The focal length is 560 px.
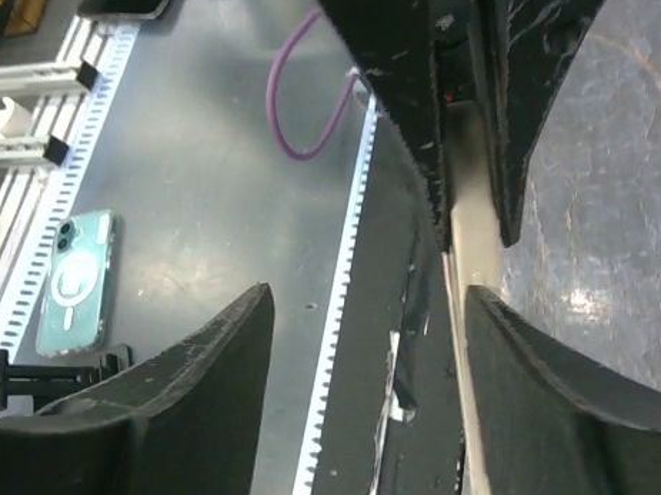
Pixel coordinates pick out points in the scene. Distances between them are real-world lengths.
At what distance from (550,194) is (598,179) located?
0.134 ft

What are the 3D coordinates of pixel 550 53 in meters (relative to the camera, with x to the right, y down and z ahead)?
(0.042, -0.037, 0.102)

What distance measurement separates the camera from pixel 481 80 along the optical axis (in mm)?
119

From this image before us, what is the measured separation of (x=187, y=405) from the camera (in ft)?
0.28

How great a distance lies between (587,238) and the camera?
429 millimetres

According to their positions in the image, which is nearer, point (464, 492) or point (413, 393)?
point (464, 492)

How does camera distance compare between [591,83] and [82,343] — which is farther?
[82,343]

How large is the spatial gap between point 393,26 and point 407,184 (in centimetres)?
41.6

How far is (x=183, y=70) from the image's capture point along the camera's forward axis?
26.39 inches

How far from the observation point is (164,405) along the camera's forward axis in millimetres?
79

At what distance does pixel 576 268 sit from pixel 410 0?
0.39 metres

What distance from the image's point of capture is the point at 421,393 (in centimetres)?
43.8

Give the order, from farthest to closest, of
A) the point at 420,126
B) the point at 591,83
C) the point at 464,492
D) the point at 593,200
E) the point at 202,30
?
1. the point at 202,30
2. the point at 591,83
3. the point at 593,200
4. the point at 464,492
5. the point at 420,126

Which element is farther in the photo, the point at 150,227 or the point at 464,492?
the point at 150,227

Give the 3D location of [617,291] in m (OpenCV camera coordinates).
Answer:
(0.218, 0.034, 0.408)

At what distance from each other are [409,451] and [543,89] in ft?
1.21

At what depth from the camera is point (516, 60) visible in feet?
0.34

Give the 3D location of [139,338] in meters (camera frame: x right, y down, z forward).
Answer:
(-0.183, 0.087, 0.556)

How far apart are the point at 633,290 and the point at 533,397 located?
0.38 metres

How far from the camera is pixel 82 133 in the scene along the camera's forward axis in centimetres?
69.5

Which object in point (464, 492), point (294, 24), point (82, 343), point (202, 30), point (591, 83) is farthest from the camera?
point (202, 30)

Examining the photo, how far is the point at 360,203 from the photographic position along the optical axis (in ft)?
1.69

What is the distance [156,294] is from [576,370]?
52.3 centimetres
